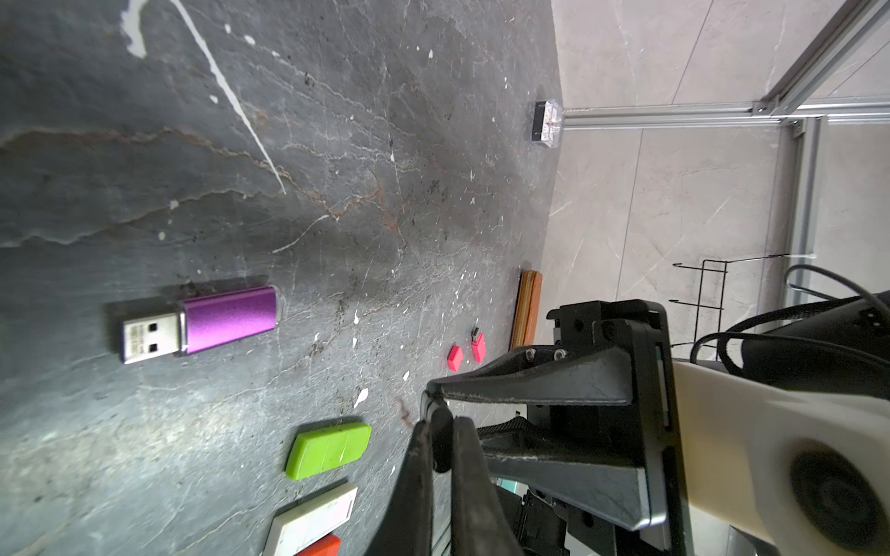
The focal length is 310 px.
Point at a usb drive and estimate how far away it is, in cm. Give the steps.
Location: (211, 321)
Opposite edges: (194, 298), (204, 349)
Span in pixels = √((204 - 194)² + (349 - 298)²) = 52 px
Actual span ≈ 1.7 cm
Depth = focal length · actual span / span in pixels = 310 · 1.7 / 52 = 10.1 cm
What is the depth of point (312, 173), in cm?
14.2
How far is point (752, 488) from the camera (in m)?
0.10
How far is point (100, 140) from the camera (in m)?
0.08
